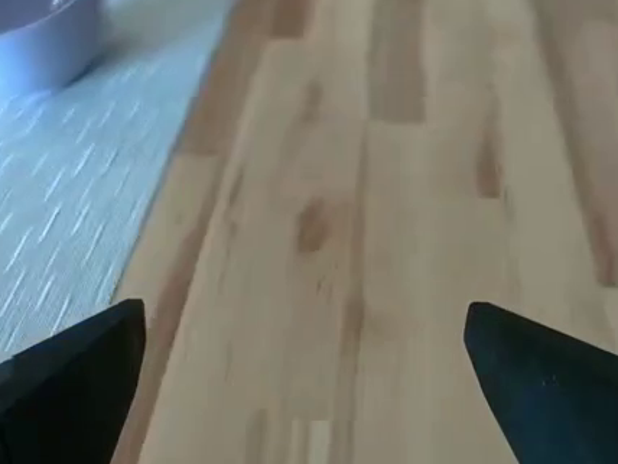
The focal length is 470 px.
- How far away does point [384, 437] sit from the point where this was shot?
A: 92.1 cm
B: 44.6 cm
C: 21.6 cm
- C
- Is point [22, 281] more than 17 cm from where the picture was taken?
A: No
B: Yes
- B
- Q: distance between point [22, 281] and point [142, 227]?
A: 7.9 cm
B: 5.1 cm
- A
- What is the true 3D distance from point [384, 437] to point [335, 10]?
A: 21.4 cm
B: 36.0 cm
- B
- What's the distance to point [335, 10] from the camera position?
A: 42.6 cm
B: 63.8 cm
- A
- For this image, is point [215, 286] less than 50 cm away from the camera?
A: No
B: Yes
- B
- between point [142, 227] and point [65, 376] which is further from camera
A: point [65, 376]
B: point [142, 227]
- B
- Along the viewing direction, how far away is point [228, 247]?
A: 65.1 cm
B: 18.4 cm
C: 42.7 cm
D: 28.1 cm
- D
